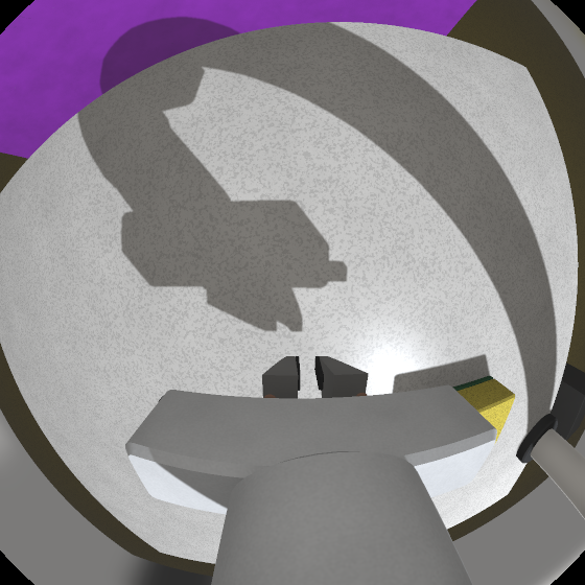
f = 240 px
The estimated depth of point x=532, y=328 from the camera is 0.160m.
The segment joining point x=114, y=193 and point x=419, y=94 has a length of 0.243m.
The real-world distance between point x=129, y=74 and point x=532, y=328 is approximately 0.621m.
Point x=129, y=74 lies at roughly 0.201m from the camera.
